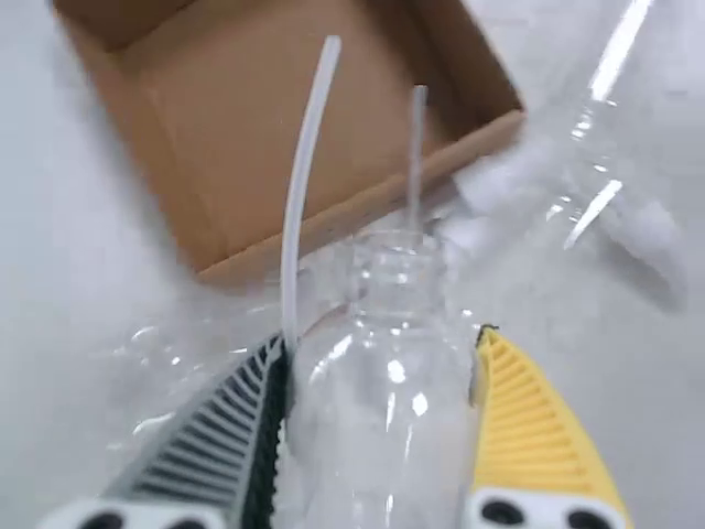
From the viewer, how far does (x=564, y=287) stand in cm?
23.7

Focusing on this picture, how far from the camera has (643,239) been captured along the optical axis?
0.233 metres

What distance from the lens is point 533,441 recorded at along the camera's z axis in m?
0.091

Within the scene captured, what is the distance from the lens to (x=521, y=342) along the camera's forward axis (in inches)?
9.34

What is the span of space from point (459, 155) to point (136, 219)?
174mm

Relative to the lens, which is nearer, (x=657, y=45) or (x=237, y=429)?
(x=237, y=429)

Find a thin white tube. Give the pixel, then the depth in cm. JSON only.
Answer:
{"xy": [303, 187], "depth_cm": 25.5}

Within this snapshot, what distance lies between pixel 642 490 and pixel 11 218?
353mm

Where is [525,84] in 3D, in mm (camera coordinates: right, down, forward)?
(85, -90, 247)

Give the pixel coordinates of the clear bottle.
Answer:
(380, 431)

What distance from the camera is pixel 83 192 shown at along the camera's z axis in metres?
0.277

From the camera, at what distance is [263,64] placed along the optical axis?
26.6cm

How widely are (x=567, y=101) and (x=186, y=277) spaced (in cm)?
21.1

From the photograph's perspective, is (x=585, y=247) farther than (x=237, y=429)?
Yes

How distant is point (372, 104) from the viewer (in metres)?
0.257

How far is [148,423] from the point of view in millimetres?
258

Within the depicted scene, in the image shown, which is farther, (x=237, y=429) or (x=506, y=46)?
(x=506, y=46)

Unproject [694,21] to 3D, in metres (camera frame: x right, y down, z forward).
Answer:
(0.166, -0.119, 0.240)

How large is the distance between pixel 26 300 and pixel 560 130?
0.294 meters
